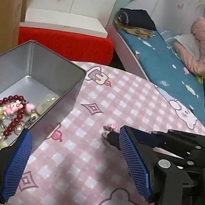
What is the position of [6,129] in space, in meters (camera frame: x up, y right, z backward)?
(-0.033, -0.108, -0.168)

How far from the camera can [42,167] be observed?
0.171 m

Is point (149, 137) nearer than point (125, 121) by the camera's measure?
Yes

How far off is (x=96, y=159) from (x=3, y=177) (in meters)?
0.149

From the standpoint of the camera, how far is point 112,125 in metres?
0.248

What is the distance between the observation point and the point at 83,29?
1.161m

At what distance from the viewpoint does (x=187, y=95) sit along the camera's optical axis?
40.44 inches

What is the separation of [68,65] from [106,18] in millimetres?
1455

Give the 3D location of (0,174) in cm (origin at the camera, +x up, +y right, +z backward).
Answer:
(-3.7, -4.7, -6.5)

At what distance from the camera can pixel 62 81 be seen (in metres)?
0.226

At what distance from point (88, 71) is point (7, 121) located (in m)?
0.179

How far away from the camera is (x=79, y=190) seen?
17.0 cm

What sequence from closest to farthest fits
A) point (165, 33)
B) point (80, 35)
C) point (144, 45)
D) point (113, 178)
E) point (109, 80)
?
point (113, 178) < point (109, 80) < point (80, 35) < point (144, 45) < point (165, 33)

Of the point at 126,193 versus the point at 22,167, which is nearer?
the point at 22,167

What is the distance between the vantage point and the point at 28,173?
16.0 cm

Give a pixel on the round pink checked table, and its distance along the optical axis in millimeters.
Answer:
(77,195), 166 millimeters

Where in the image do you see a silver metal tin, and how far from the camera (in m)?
[56,62], 0.210 m

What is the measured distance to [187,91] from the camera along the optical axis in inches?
41.90

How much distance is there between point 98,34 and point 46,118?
46.87 inches
